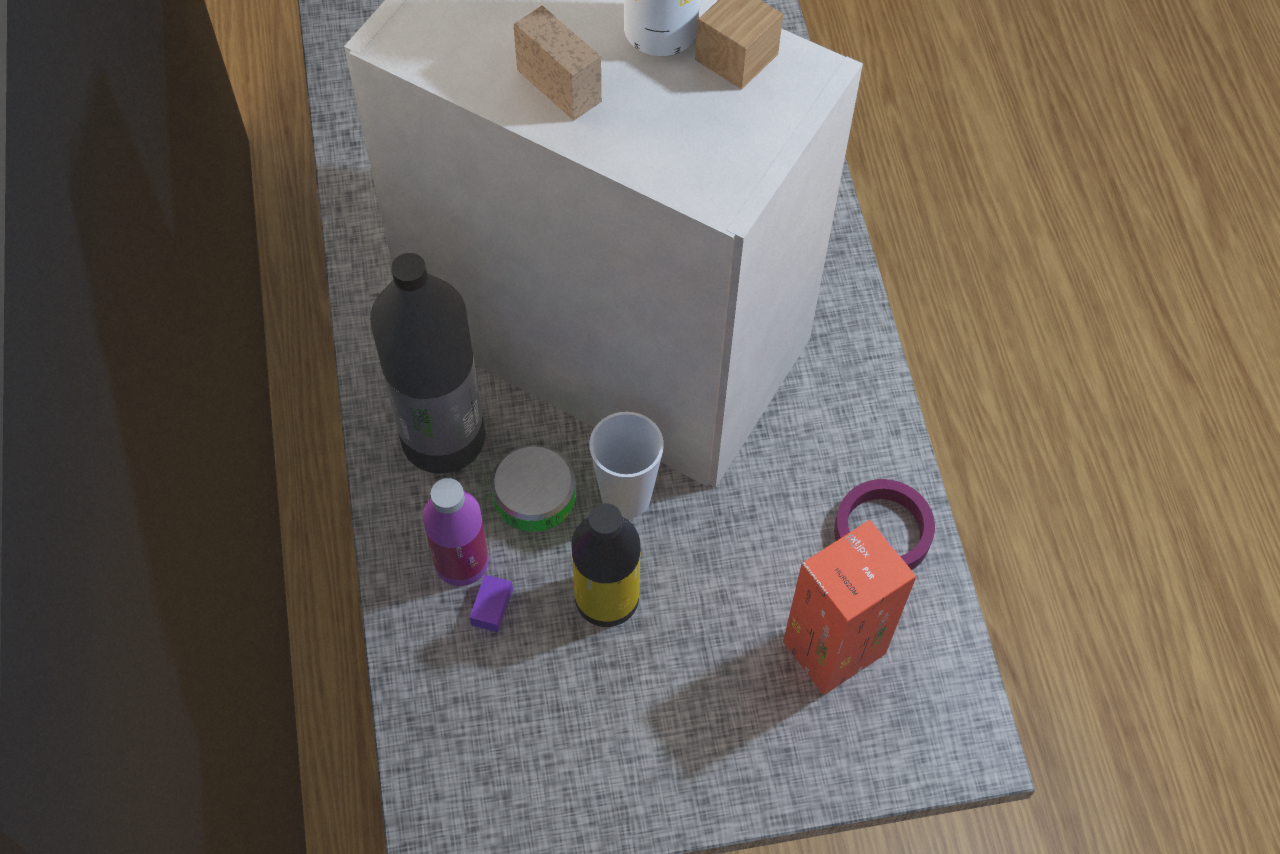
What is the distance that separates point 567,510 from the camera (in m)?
1.64

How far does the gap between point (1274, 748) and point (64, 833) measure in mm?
1892

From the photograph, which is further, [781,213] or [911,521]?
[911,521]

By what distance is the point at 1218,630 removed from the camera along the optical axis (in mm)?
2565

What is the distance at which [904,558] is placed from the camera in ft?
5.27

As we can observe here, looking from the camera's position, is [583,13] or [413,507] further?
[413,507]

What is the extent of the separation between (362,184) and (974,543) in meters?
1.25

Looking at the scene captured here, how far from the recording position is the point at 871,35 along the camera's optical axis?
3.15 metres

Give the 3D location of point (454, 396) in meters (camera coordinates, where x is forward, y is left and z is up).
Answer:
(1.551, 0.177, 0.029)

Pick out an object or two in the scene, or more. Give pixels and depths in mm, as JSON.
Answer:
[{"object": "cup", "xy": [626, 454], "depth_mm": 1636}]

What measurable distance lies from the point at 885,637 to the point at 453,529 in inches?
16.41

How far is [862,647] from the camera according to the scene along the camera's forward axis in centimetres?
150.2

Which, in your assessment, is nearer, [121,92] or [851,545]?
[851,545]

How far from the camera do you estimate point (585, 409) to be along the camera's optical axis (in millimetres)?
1677

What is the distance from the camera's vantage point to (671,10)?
1.32 metres

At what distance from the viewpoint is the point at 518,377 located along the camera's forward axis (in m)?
1.70

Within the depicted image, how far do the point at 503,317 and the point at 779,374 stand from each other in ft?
0.97

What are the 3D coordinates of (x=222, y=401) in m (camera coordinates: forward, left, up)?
(2.243, 0.576, 0.035)
